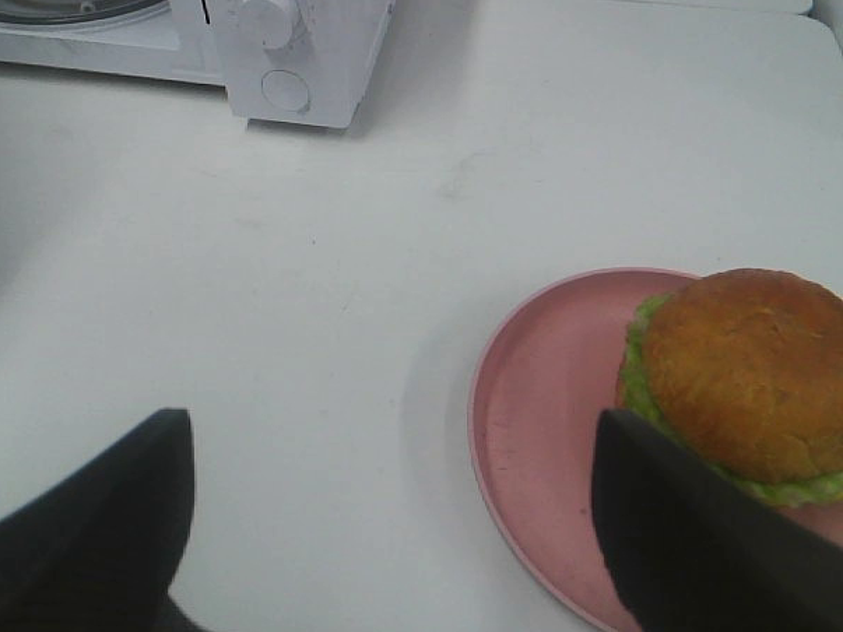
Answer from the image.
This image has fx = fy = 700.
(1) What forward distance along the tool axis separates the fingertips from the burger at pixel (745, 381)? Measure in m. Number only.
Solution: 0.124
(2) From the jaws, how far left or right is the pink plate at pixel (536, 414)? Measure in m.
Solution: right: 0.079
(3) does the tool need to go right to center on the burger at pixel (745, 381)
(yes/no)
Solution: Yes
(4) How far to go forward till I'm level with the pink plate at pixel (536, 414)? Measure in m. Number only.
Solution: 0.215
